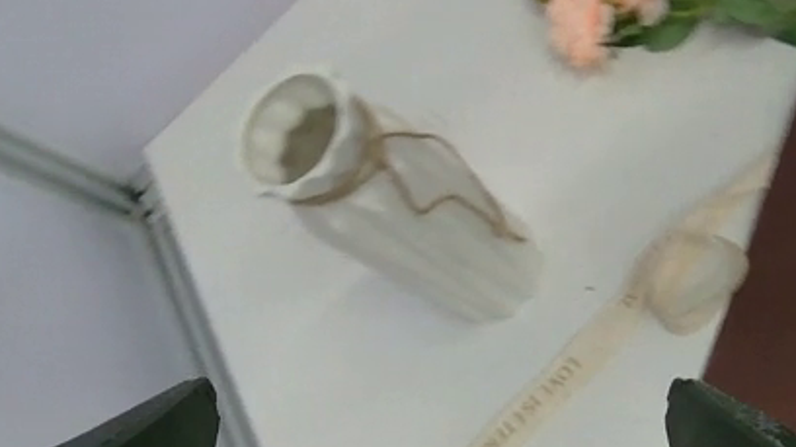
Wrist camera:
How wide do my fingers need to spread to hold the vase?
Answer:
7.8 centimeters
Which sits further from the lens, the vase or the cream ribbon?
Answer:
the cream ribbon
